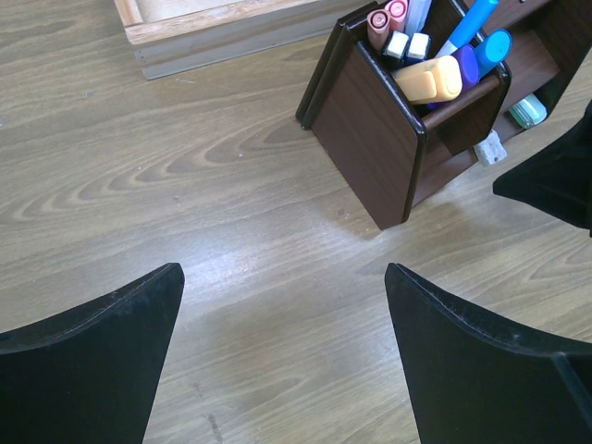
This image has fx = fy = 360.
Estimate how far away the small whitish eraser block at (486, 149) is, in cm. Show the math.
Physical span ≈ 2.2 cm
Endpoints: (476, 155), (500, 143)
Span in pixels = √((500 − 476)² + (155 − 143)²) = 27 px
Depth = focal length × physical span / span in pixels = 360 × 2.2 / 27 = 29.3 cm
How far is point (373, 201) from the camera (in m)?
0.320
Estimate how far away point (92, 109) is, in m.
0.326
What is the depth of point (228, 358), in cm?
30.5
